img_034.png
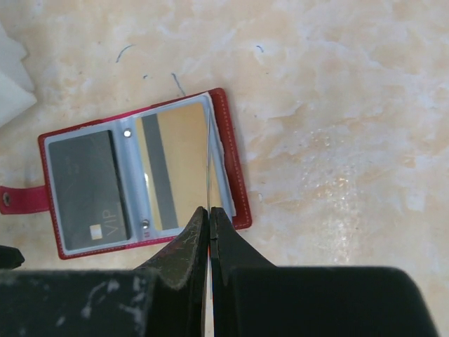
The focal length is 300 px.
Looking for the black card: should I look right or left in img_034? Left
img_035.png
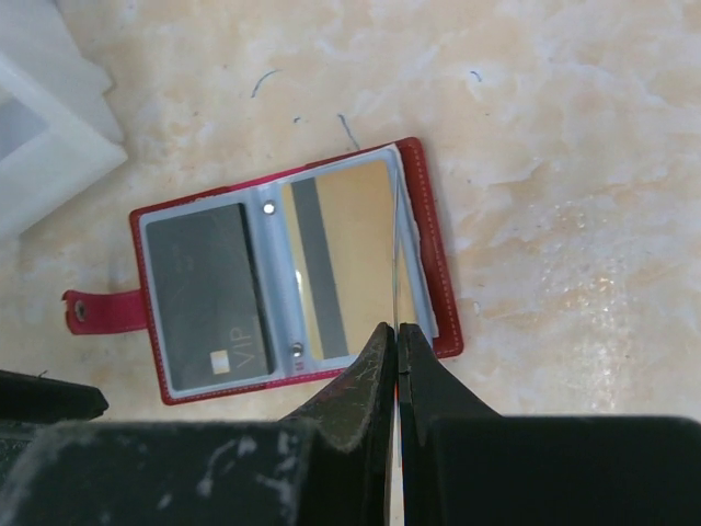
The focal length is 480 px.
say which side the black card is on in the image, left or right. Left
